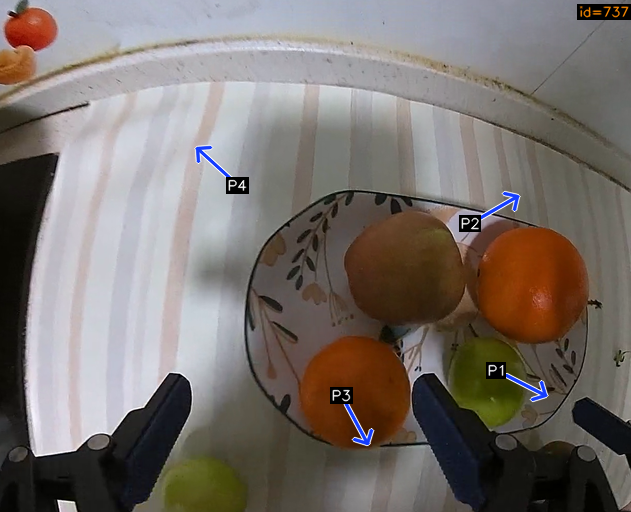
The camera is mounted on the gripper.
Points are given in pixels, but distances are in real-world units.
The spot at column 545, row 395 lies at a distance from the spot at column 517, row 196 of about 17.6cm.
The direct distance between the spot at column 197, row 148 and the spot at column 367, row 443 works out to 23.6cm.
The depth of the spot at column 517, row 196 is 24.7cm.
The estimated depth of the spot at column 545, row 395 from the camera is 19.1cm.
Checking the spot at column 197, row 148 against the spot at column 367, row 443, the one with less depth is the spot at column 367, row 443.
